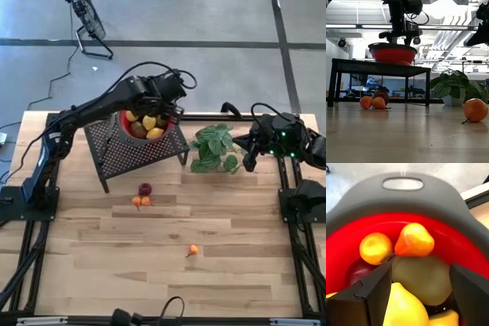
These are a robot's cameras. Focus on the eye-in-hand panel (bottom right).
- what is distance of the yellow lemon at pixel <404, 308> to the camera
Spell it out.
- Five inches.
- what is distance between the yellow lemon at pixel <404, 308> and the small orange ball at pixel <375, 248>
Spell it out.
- Two inches.
